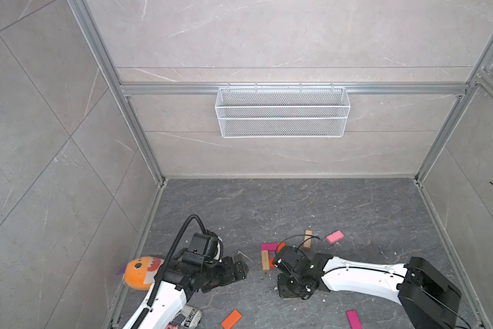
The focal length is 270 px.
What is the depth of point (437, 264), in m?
0.967
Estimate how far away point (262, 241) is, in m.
1.025
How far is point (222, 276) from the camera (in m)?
0.696
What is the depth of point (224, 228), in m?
1.062
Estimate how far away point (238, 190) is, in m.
1.193
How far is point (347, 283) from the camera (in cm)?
57.1
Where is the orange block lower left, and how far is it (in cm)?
(235, 316), 84.0 cm
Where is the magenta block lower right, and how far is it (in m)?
(356, 326), 0.830 m
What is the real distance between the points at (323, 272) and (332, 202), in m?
0.569
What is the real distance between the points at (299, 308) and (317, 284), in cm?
28.2
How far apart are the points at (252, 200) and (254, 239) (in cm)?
19.1
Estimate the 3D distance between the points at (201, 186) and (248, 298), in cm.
55.1
